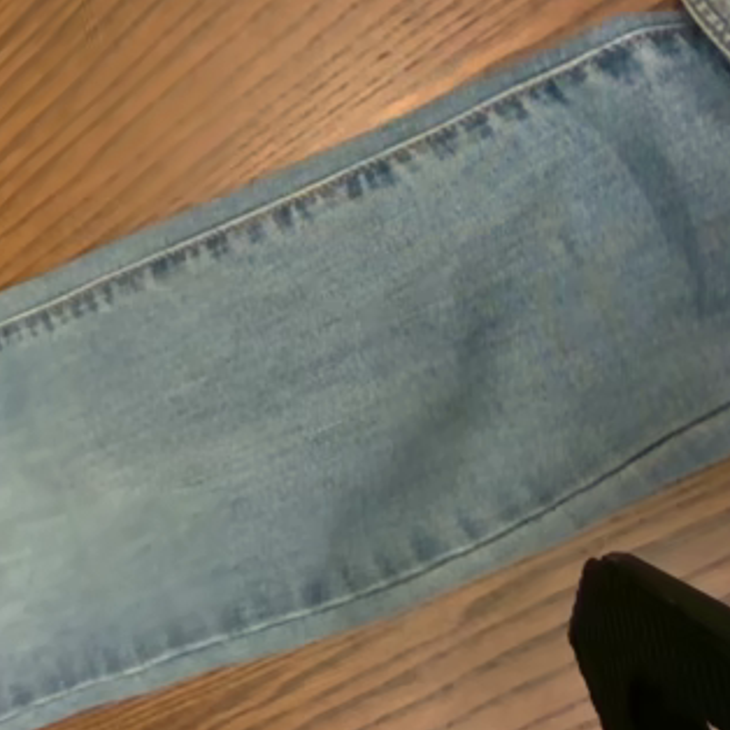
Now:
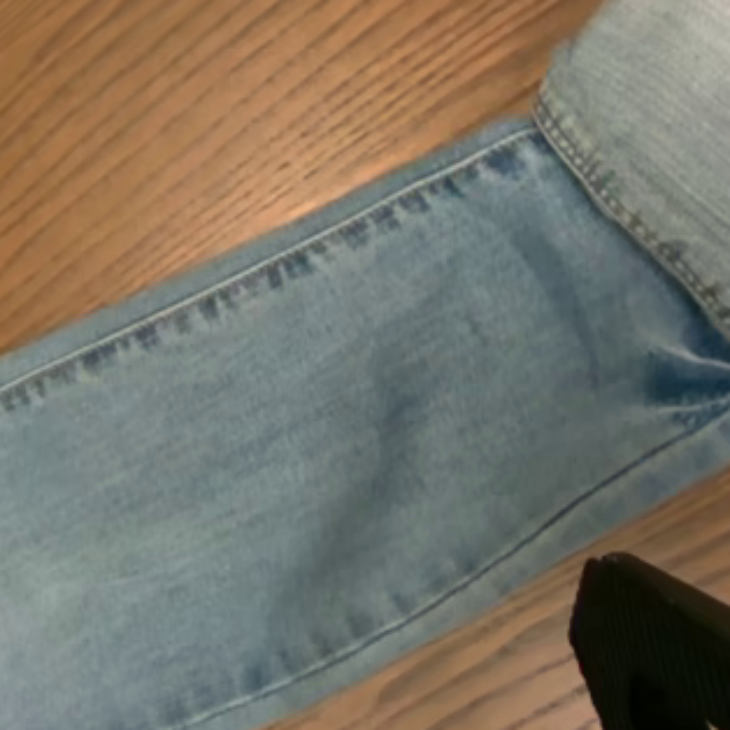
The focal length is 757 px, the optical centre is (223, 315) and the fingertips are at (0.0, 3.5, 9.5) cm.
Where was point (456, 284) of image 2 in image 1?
[552, 199]
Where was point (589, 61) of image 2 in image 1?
out of view
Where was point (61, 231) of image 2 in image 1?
[146, 127]
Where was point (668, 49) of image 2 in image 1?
out of view
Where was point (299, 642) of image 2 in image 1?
[362, 561]
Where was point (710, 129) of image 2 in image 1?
out of view
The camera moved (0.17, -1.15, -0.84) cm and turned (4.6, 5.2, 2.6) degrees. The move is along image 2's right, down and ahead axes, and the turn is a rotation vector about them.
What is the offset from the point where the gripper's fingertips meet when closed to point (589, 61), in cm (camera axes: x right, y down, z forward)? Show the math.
Same point in image 1: out of view, so can't triangulate
Depth by eye: about 23.2 cm
Right of the camera = (x - centre x) * depth / focal length = (589 - 223) * 23.2 / 757 = 11.2 cm
Down from the camera = (y - centre y) * depth / focal length = (61 - 315) * 23.2 / 757 = -7.8 cm
Offset = (right, down, depth) - fingertips = (11.2, -7.8, 23.2) - (0.0, 3.5, 9.5) = (11.2, -11.3, 13.7) cm
Between the fingers? no
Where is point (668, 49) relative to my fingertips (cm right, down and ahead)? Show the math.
Same point in image 1: out of view, so can't triangulate
Depth by eye: about 22.2 cm
Right of the camera: about 13.2 cm
Down from the camera: about -7.9 cm
Offset = (right, down, depth) - fingertips = (13.2, -7.9, 22.2) - (0.0, 3.5, 9.5) = (13.2, -11.4, 12.7) cm
Between the fingers? no
